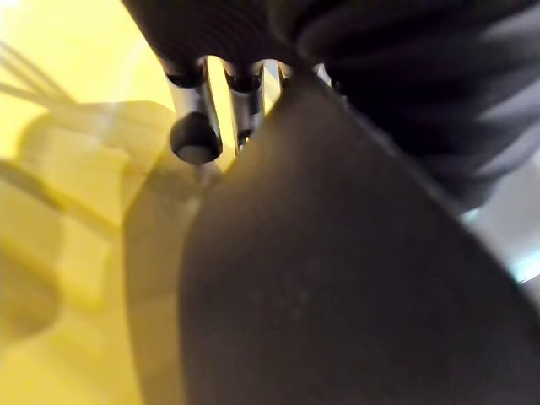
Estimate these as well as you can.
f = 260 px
Given the surface at (467, 180) and the surface at (81, 119), the farther one from the lens is the surface at (81, 119).
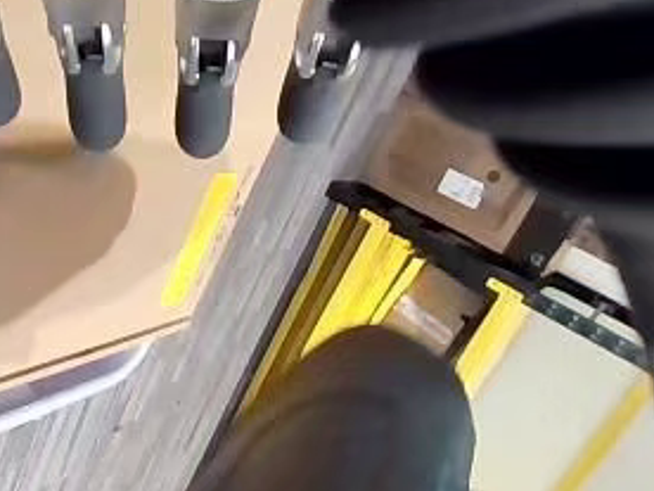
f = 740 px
Given the surface at (451, 155) and the surface at (541, 119), the farther one from the lens is the surface at (451, 155).
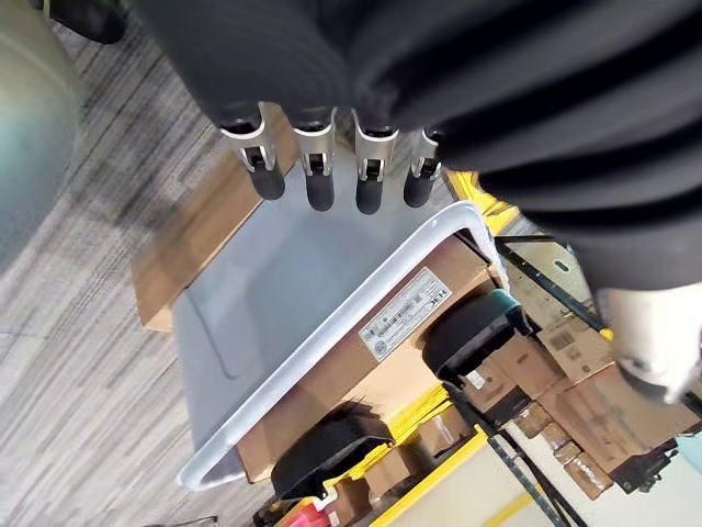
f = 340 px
Given the surface at (227, 109) and the surface at (42, 294), the farther one from the lens is the surface at (42, 294).
